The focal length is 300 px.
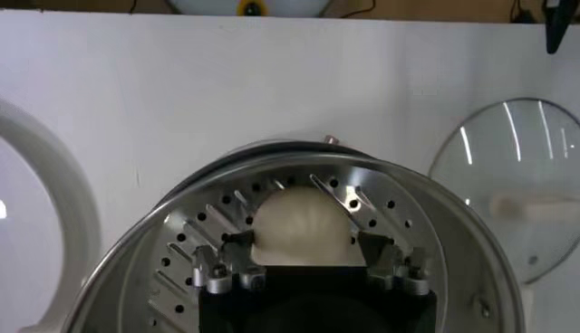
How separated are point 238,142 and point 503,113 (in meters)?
0.366

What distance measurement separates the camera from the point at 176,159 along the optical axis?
1.169 feet

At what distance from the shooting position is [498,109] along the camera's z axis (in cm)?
41.5

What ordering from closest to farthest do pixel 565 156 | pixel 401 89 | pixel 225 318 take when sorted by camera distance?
pixel 225 318, pixel 401 89, pixel 565 156

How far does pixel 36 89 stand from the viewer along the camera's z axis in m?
0.325

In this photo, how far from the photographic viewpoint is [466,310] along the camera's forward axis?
0.243 m

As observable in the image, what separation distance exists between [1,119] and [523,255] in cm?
70.1

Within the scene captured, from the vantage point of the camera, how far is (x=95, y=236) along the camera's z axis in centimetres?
35.4

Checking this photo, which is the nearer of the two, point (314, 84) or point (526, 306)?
point (314, 84)

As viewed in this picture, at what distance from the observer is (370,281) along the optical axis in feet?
0.494

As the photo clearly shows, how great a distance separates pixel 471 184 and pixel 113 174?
466 millimetres

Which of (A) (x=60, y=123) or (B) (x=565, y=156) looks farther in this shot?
(B) (x=565, y=156)

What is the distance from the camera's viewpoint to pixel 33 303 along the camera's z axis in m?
0.347

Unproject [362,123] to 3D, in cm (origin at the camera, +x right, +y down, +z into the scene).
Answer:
(8.9, -6.0, 38.5)

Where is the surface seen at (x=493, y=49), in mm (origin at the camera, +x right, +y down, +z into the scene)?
(272, -164, 405)

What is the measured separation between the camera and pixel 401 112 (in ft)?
1.292

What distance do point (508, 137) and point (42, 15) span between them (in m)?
0.592
